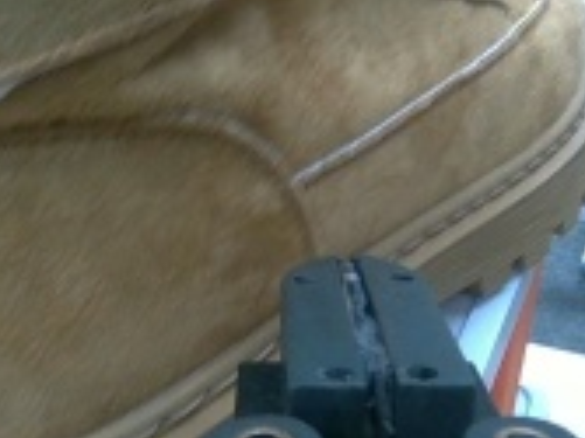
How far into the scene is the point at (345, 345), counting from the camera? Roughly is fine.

Along the camera's viewing axis, the point at (345, 345) is 0.09 meters out.

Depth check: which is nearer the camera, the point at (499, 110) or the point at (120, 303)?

The nearer to the camera, of the point at (499, 110) and the point at (120, 303), is the point at (120, 303).

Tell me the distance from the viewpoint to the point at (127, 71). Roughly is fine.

The point at (127, 71) lies at roughly 0.11 meters from the camera.

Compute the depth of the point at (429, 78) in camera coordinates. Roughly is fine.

Relative to the camera, the point at (429, 78) sits at a depth of 0.16 meters.

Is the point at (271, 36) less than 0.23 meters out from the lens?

yes

